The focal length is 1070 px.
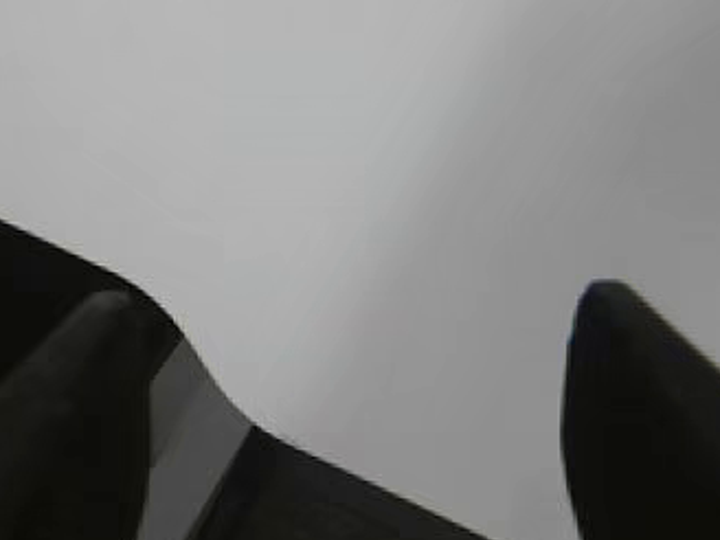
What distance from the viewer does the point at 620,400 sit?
0.332ft

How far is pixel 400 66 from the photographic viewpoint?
276 millimetres

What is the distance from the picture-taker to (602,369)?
10.6 centimetres

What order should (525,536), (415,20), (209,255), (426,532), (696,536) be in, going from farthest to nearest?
1. (426,532)
2. (525,536)
3. (209,255)
4. (415,20)
5. (696,536)

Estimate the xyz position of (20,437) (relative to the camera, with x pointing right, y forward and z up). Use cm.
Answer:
(-2.7, 9.0, -1.3)

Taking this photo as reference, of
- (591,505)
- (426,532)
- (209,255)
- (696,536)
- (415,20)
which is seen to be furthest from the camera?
(426,532)

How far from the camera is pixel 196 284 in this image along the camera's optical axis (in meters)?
0.299

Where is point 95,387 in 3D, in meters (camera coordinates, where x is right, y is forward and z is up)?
(-0.024, 0.101, -0.011)

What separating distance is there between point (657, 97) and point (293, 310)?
113 mm

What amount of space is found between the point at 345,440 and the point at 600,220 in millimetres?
95

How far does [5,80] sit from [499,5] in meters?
0.131

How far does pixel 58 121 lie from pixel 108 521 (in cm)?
19.5

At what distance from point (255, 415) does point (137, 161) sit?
8.0 cm

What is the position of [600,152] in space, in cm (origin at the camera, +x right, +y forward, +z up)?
(6.3, 28.1, 3.1)

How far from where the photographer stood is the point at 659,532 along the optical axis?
0.309 ft

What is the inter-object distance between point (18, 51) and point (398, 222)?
11.0cm

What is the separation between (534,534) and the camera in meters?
0.319

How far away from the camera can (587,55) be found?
0.272m

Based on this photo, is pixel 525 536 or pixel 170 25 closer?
pixel 170 25

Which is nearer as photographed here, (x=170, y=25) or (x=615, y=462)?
(x=615, y=462)

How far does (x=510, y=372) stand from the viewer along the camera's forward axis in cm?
30.3

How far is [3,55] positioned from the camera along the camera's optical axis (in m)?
0.280

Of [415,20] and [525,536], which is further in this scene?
[525,536]
